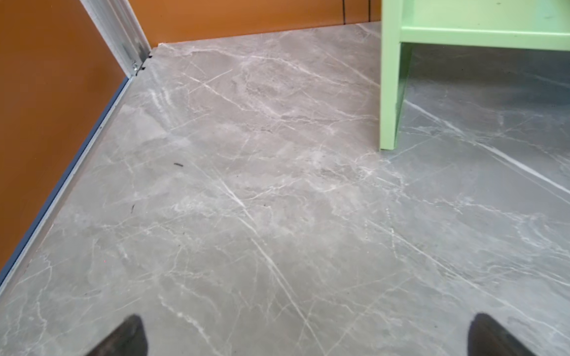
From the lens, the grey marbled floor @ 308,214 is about 28.9 centimeters away.
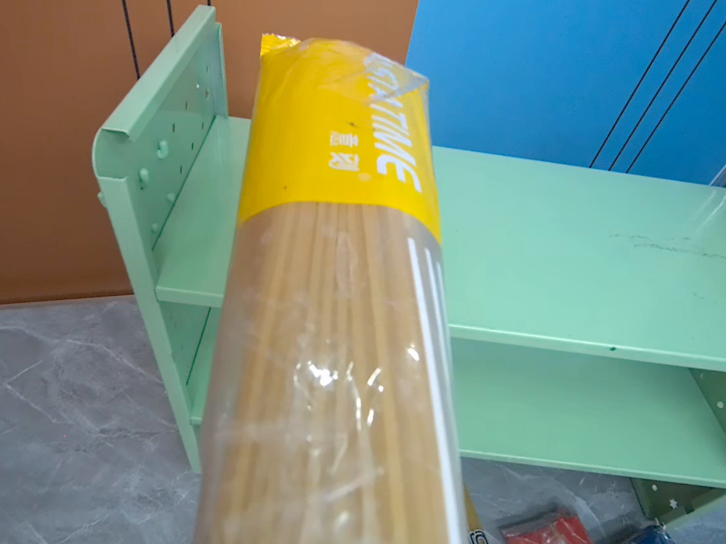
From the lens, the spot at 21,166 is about 43.5 centimeters away.
